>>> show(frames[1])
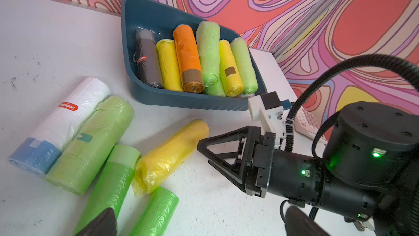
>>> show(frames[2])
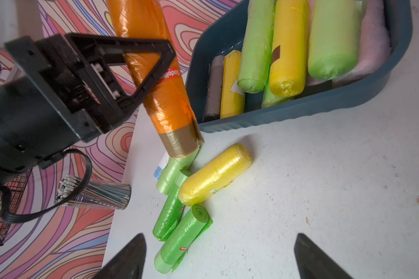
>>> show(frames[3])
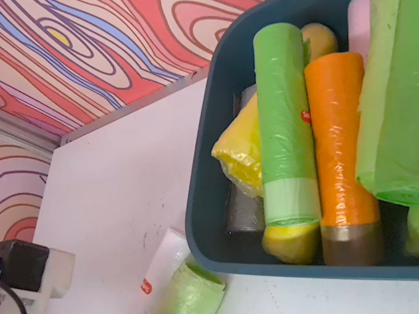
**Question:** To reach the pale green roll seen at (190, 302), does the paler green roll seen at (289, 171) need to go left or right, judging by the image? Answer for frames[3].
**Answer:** Left

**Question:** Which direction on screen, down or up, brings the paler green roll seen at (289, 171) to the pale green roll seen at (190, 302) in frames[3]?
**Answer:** Down

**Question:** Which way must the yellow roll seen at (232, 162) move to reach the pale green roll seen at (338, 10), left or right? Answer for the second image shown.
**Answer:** Right

